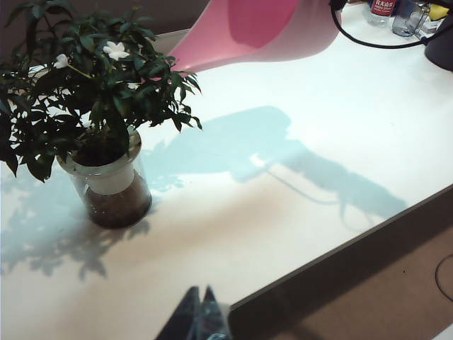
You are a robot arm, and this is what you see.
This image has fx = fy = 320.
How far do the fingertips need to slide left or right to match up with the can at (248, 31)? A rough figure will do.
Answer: 1 inch right
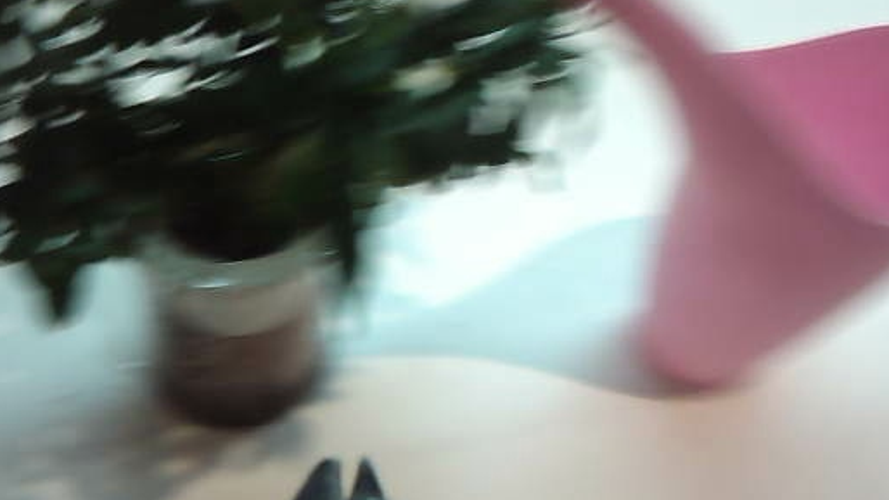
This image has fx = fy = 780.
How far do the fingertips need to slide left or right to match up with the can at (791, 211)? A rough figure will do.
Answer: 6 inches right
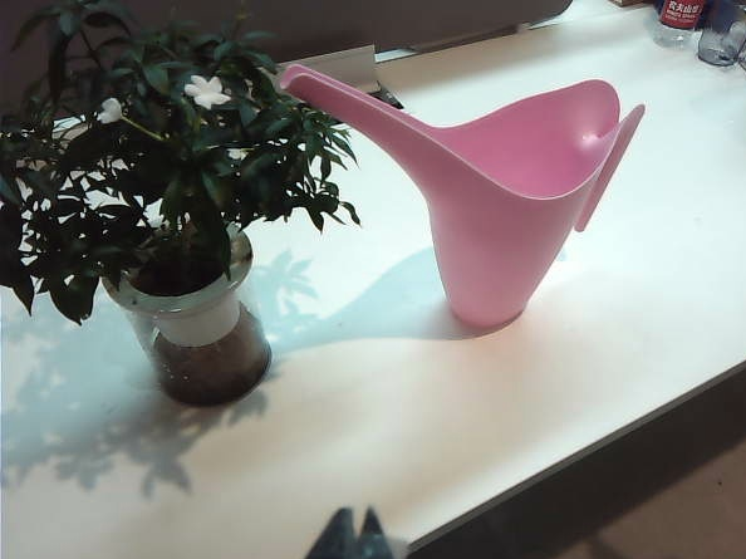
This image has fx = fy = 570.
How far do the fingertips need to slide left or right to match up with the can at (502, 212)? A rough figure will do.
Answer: 3 inches right
